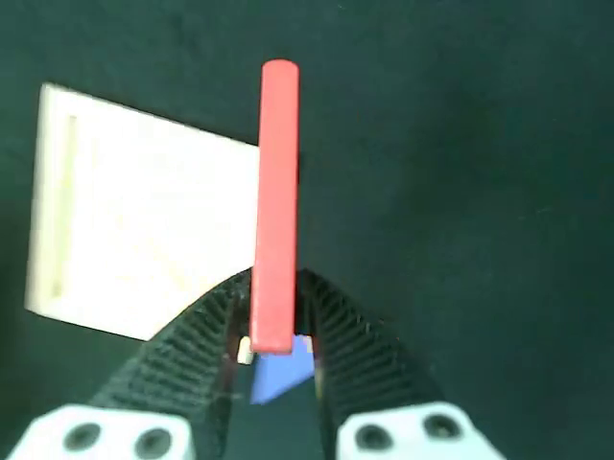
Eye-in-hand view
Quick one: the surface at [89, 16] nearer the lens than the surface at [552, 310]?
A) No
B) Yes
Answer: B) Yes
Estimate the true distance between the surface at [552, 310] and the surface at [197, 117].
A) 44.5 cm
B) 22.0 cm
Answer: B) 22.0 cm
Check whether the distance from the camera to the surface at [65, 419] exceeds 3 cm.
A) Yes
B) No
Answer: A) Yes
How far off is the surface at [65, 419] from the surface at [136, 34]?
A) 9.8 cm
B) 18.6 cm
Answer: B) 18.6 cm
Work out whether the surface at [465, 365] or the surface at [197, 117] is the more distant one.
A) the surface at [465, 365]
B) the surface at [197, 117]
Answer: A) the surface at [465, 365]
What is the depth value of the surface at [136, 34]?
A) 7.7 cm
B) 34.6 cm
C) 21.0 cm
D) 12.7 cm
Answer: C) 21.0 cm
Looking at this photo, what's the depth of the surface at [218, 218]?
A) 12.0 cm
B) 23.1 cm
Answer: B) 23.1 cm
